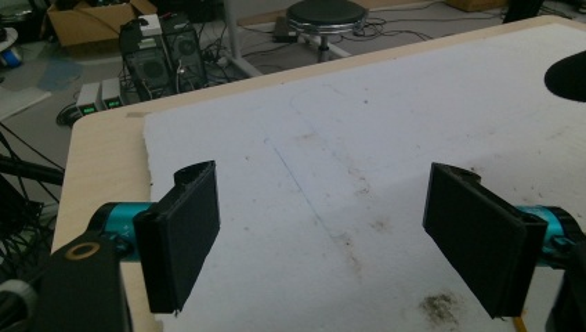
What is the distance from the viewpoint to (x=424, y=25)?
241.5cm

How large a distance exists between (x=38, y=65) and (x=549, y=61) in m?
2.808

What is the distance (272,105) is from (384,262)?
9.69 inches

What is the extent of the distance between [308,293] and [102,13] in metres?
2.509

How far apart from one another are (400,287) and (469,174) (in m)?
0.152

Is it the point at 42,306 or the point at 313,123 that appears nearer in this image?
the point at 42,306

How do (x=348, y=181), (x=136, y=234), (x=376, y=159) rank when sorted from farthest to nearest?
(x=376, y=159), (x=348, y=181), (x=136, y=234)

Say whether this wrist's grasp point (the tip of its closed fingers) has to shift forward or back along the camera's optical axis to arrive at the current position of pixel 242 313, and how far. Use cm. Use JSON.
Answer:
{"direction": "forward", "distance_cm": 9.4}

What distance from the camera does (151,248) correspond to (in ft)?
0.228

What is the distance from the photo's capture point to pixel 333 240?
0.248 metres

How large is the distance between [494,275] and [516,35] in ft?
2.172

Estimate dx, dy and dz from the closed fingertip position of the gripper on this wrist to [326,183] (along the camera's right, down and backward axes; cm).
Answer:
(2.3, 0.9, -18.0)

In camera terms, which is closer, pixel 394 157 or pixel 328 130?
pixel 394 157

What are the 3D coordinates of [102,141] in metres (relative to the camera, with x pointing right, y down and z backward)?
(-0.243, -0.031, -0.380)

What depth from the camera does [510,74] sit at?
1.467 ft

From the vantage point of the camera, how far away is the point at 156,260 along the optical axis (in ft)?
0.230

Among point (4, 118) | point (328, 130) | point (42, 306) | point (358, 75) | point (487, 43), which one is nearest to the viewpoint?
point (42, 306)

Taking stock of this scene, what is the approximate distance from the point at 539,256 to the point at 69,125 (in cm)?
195.7

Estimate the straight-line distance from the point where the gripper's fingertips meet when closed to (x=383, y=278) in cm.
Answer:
14.5

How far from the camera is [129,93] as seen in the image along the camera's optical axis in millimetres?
1533

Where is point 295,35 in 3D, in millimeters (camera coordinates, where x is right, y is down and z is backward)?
(13, -974, -2229)

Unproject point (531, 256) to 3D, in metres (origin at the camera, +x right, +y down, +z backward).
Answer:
(0.054, 0.020, -0.067)

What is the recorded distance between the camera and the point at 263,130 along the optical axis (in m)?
0.358

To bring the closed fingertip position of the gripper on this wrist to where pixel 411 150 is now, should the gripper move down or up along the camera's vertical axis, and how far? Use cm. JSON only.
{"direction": "up", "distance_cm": 2.5}

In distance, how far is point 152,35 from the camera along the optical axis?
1.377 metres

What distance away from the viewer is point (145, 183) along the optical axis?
1.058 ft

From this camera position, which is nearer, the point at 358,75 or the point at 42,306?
the point at 42,306
